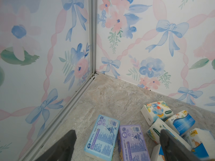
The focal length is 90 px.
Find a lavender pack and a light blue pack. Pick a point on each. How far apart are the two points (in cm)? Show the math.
Lavender pack: pixel (132, 143), depth ≈ 33.8 cm
Light blue pack: pixel (102, 136), depth ≈ 33.3 cm
Gap in the image plane ≈ 11.3 cm
Depth gap = 33.8 - 33.3 = 0.5 cm
Total distance = √(gap in the image plane² + depth gap²) = √(11.3² + 0.5²) = 11.3 cm
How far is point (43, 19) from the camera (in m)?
0.269
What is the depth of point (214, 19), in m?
0.388
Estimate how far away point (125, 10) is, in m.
0.453
